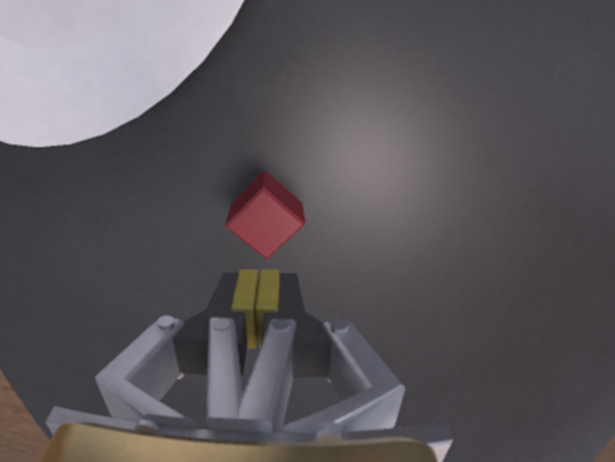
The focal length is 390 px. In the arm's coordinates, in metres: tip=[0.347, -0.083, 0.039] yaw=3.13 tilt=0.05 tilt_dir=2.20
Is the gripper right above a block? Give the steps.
Block: pixel (266, 215)
Going straight down, the gripper lands at: (264, 215)
Offset right in the image ~ 0.001 m
Offset up in the image ~ 0.000 m
Image right, in the arm's axes = (cos(yaw), sin(yaw)) = (cos(3.13), sin(3.13)) = (-1.000, 0.012)
Image up, in the arm's axes = (-sin(yaw), cos(yaw)) = (-0.012, -1.000)
Move = offset right * image right + offset up * image up = 0.001 * (-1.000, 0.012) + 0.000 * (-0.012, -1.000) = (-0.001, 0.000) m
Target = tip + move = (0.347, -0.083) + (-0.001, 0.000) = (0.346, -0.083) m
Length of the move = sqrt((-0.001)**2 + 0.000**2) = 0.001 m
Lined up (within 0.02 m)? 0.001 < 0.02, so yes
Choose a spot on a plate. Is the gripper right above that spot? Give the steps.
Plate: pixel (69, 10)
Going straight down, the gripper lands at: (264, 215)
Offset right in the image ~ -0.099 m
Offset up in the image ~ 0.105 m
Image right, in the arm's axes = (cos(yaw), sin(yaw)) = (cos(3.13), sin(3.13)) = (-1.000, 0.012)
Image up, in the arm's axes = (-sin(yaw), cos(yaw)) = (-0.012, -1.000)
Move = offset right * image right + offset up * image up = -0.099 * (-1.000, 0.012) + 0.105 * (-0.012, -1.000) = (0.098, -0.106) m
Target = tip + move = (0.347, -0.083) + (0.098, -0.106) = (0.445, -0.189) m
Length of the move = sqrt(0.098**2 + (-0.106)**2) = 0.144 m
Lined up (within 0.02 m)? 0.144 >= 0.02, so no
